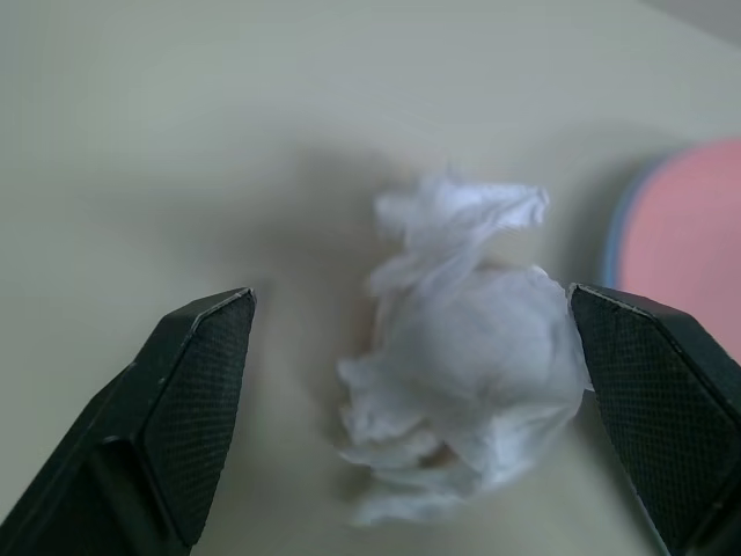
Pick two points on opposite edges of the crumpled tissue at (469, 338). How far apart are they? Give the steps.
Physical span ≈ 5.4 cm
Edges: (337, 366), (572, 317)
Span in the image = sqrt((572 - 337)^2 + (366 - 317)^2) = 240 px
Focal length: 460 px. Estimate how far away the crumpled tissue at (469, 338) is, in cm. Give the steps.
Distance = focal length * physical span / span in the image = 460 * 5.4 / 240 = 10.3 cm
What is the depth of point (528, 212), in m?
0.123
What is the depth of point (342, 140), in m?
0.152
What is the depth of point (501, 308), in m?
0.098
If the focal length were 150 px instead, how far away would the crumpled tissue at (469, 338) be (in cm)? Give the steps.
Distance = focal length * physical span / span in the image = 150 * 5.4 / 240 = 3.4 cm
